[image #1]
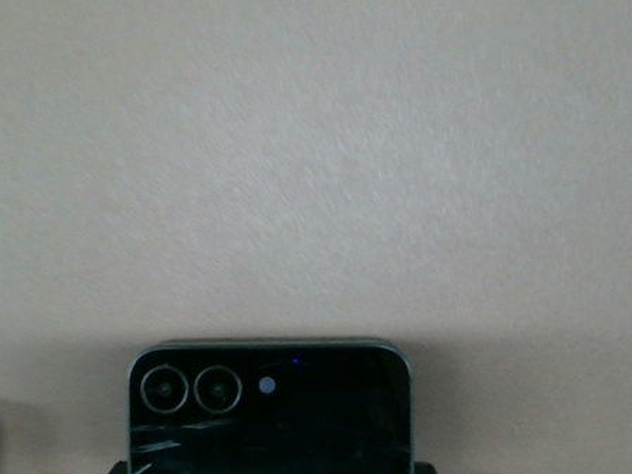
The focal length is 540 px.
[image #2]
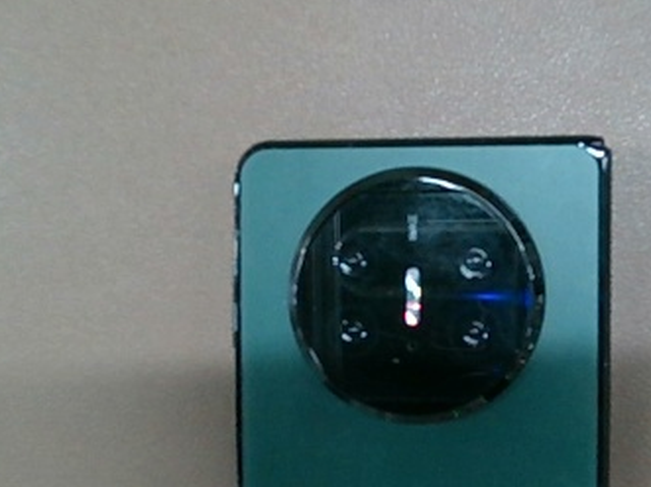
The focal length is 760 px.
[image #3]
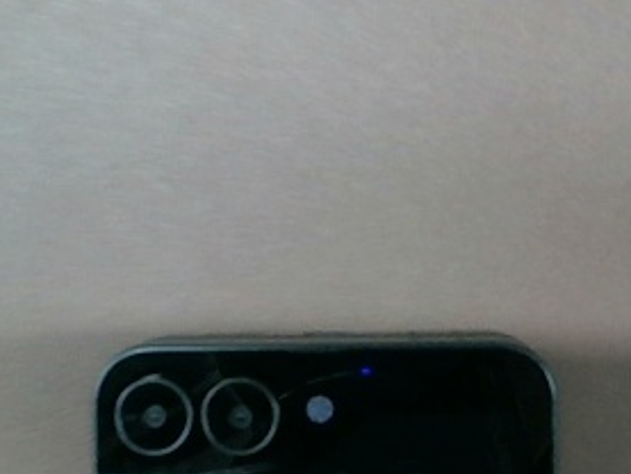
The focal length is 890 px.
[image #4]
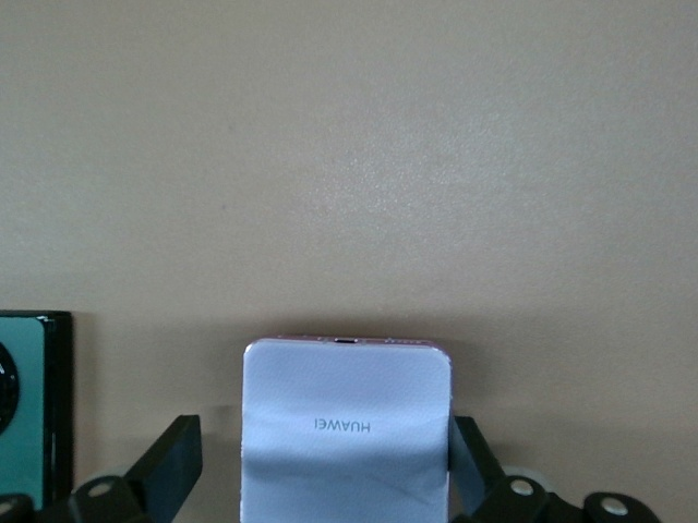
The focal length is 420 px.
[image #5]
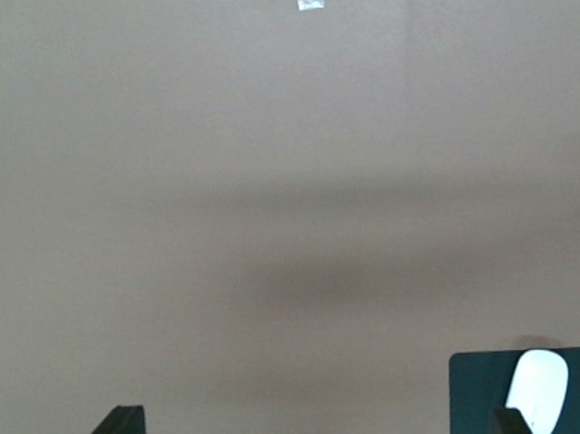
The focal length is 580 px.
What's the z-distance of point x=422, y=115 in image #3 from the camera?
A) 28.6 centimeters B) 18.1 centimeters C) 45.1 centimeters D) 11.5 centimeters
B) 18.1 centimeters

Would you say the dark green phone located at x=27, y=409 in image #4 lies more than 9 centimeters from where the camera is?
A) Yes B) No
A) Yes

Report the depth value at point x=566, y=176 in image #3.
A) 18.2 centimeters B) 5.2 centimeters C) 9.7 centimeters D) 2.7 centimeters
A) 18.2 centimeters

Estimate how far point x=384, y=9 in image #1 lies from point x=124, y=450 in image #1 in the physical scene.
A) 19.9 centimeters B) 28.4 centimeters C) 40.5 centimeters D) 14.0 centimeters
D) 14.0 centimeters

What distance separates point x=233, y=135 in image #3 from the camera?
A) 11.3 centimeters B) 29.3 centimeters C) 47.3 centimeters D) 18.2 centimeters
D) 18.2 centimeters

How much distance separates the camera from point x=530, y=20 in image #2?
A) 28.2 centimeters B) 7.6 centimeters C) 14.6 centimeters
C) 14.6 centimeters

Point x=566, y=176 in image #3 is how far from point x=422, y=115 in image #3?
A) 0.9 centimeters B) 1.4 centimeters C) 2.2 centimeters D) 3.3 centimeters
D) 3.3 centimeters

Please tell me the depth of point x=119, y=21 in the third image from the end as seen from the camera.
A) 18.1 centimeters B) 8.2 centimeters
A) 18.1 centimeters

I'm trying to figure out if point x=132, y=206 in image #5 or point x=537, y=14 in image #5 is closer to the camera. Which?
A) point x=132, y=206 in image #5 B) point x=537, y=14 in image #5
B) point x=537, y=14 in image #5

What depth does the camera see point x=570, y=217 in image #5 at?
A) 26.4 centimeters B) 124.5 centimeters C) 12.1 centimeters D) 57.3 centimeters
D) 57.3 centimeters

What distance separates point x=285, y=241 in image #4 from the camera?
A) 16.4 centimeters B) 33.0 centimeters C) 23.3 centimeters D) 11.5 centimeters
A) 16.4 centimeters

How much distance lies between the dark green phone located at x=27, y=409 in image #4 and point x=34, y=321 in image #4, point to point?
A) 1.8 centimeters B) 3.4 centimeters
B) 3.4 centimeters

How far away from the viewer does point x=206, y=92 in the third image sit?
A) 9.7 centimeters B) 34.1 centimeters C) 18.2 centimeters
C) 18.2 centimeters

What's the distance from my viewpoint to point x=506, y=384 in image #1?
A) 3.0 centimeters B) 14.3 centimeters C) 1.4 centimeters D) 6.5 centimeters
B) 14.3 centimeters

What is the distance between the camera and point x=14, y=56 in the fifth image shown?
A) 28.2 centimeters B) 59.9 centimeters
B) 59.9 centimeters

